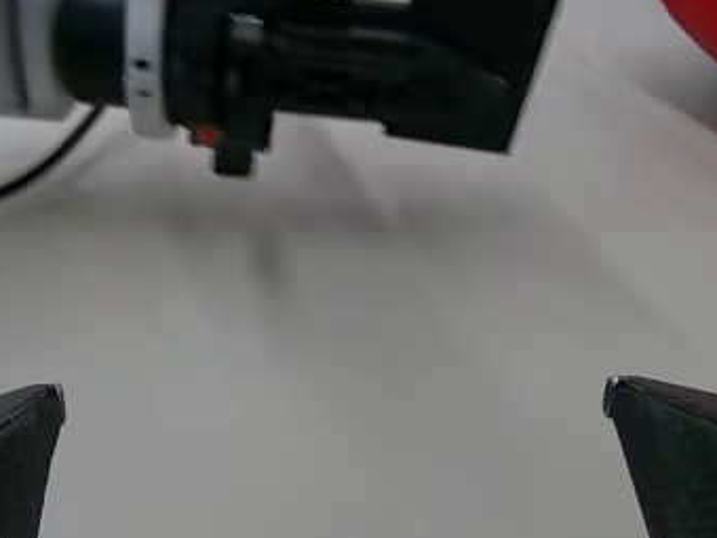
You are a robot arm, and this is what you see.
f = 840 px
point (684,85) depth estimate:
428 millimeters.
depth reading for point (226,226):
303 millimeters.
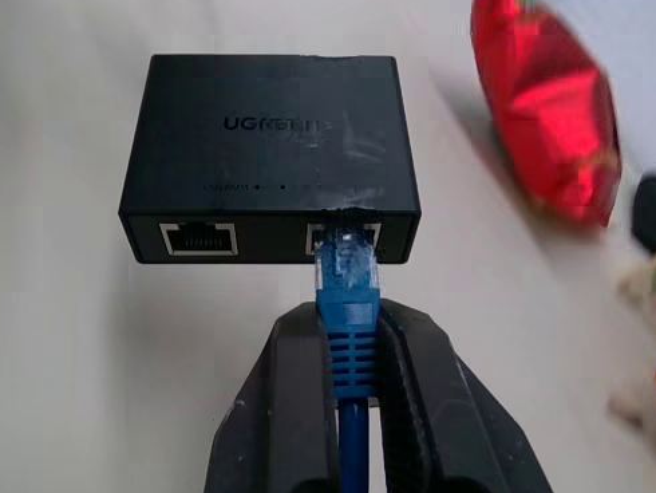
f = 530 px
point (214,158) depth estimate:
105 millimeters.
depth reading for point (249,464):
61 millimeters.
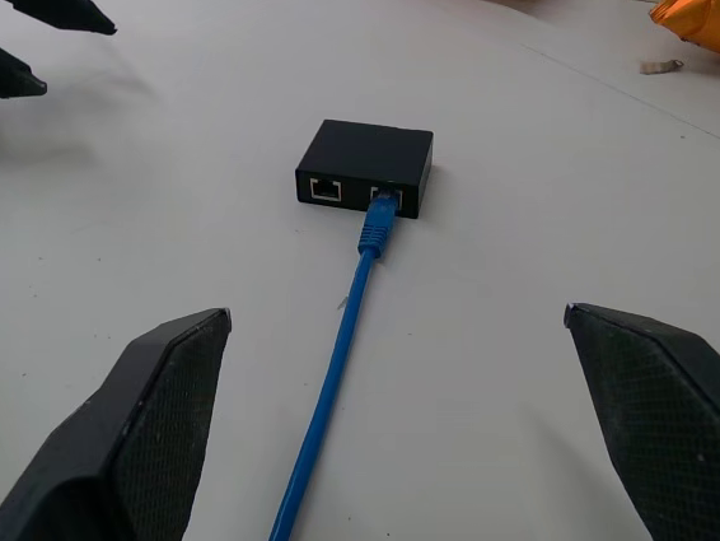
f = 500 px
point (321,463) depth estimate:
142 millimeters.
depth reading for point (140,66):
328 millimeters.
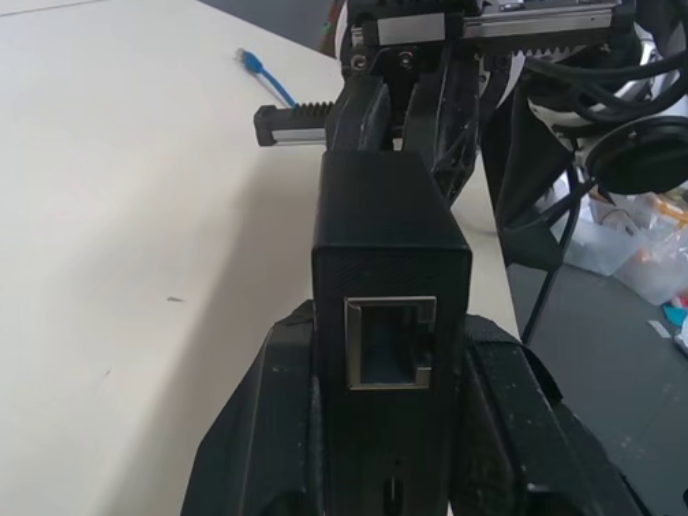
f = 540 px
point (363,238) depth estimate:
72 millimeters.
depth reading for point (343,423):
77 millimeters.
